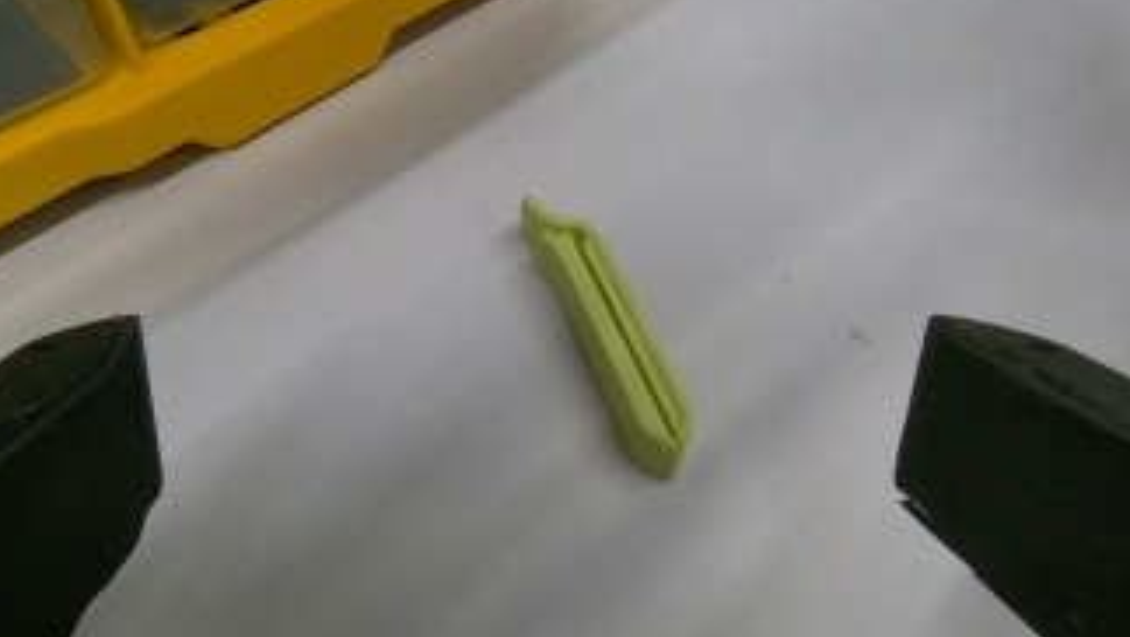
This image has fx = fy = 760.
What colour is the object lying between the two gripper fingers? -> It is light green.
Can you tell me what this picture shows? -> A slim green plastic piece, possibly a clip, lies on a white surface between two dark gripper fingers, with part of a yellow-framed organiser in the top left corner.
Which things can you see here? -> Green plastic piece, yellow-framed bins, two dark gripper fingers, white surface
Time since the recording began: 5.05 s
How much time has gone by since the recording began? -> 5.05 s have gone by since the recording began.
Jaw opening for the clip located at (610, 337)? Report lengths in millimetres. Roughly is fine. Digits only. -> 13
